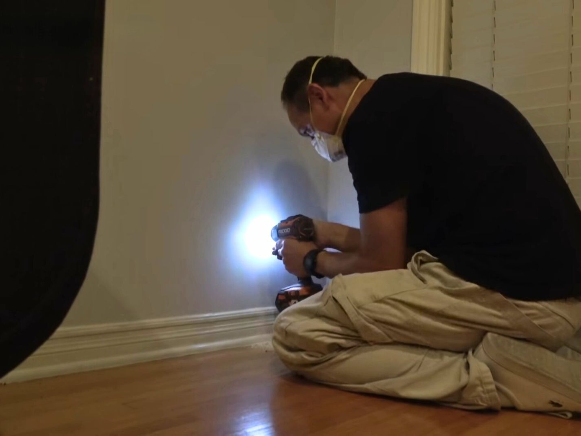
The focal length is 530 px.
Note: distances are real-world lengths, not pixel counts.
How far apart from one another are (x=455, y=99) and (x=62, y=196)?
3.49ft

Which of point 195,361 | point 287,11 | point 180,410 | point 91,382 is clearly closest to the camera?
point 180,410

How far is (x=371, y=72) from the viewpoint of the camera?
2.11m

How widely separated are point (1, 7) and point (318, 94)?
1.10m

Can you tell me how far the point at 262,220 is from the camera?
191 cm

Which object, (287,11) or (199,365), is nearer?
(199,365)

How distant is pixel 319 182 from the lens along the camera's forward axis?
216cm

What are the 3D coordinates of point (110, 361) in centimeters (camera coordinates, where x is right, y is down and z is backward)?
(-52, 41, -153)

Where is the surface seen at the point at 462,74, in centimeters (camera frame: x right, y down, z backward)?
(61, -51, -188)

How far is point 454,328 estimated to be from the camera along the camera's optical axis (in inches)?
49.2

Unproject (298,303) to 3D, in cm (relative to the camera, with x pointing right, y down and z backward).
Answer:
(2, 23, -144)

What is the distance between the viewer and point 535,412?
1.18 m

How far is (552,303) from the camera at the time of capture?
121 centimetres

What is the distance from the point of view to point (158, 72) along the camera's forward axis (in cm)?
163

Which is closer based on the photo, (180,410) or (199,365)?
(180,410)

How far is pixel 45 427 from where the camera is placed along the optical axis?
1023 millimetres

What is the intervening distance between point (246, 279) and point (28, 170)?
1414 mm

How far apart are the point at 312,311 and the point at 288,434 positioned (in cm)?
41

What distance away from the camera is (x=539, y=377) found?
44.7 inches

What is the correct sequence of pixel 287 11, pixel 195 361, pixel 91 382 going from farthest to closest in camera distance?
pixel 287 11, pixel 195 361, pixel 91 382

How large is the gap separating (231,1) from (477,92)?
94 centimetres

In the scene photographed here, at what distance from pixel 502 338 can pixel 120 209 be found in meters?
1.08

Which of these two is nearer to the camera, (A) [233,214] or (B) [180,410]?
(B) [180,410]
